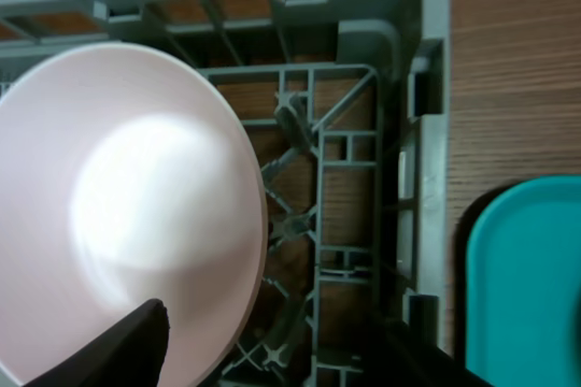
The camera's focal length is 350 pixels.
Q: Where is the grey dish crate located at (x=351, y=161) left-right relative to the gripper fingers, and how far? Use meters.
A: 0.053 m to the right
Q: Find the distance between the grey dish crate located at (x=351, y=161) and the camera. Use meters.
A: 0.214 m
